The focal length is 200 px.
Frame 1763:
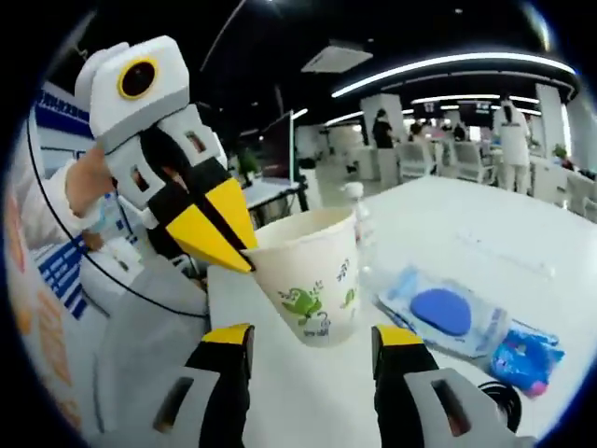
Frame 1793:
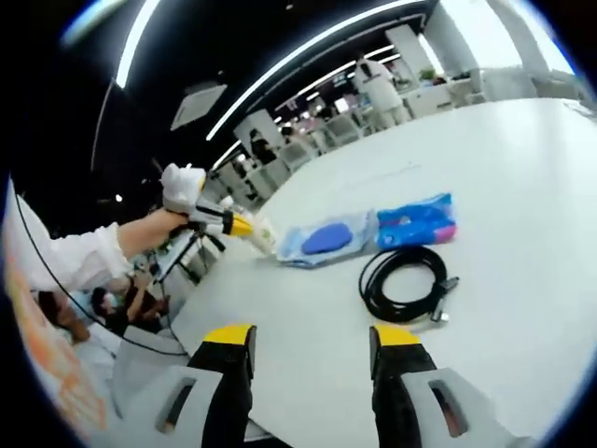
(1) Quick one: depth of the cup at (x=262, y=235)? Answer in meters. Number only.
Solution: 0.4
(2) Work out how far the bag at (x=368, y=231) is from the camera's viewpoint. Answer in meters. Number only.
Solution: 0.3
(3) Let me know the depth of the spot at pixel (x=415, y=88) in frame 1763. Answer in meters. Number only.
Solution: 3.5
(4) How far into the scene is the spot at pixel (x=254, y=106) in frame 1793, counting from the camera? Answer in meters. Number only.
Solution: 4.7
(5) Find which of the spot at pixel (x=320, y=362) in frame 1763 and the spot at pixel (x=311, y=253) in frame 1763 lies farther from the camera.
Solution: spot at pixel (x=320, y=362) in frame 1763
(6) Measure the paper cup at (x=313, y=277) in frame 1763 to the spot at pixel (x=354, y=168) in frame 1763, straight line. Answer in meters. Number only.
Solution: 4.6
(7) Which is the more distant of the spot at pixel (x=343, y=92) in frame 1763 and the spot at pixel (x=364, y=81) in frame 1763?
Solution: spot at pixel (x=343, y=92) in frame 1763
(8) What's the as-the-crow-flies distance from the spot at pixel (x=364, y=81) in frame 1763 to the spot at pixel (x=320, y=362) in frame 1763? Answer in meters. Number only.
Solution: 5.1
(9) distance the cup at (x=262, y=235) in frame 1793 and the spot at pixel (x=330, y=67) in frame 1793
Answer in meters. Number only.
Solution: 5.8
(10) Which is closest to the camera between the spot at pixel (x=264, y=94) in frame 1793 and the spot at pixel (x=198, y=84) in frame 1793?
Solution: spot at pixel (x=198, y=84) in frame 1793
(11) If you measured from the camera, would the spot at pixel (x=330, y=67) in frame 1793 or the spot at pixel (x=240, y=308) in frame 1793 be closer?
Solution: spot at pixel (x=240, y=308) in frame 1793
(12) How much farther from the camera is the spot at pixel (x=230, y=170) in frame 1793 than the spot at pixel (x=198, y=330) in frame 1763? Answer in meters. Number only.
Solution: 4.5
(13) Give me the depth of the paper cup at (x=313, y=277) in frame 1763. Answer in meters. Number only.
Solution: 0.1
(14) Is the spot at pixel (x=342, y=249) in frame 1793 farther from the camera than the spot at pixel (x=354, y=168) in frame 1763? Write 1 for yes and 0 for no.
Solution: 0
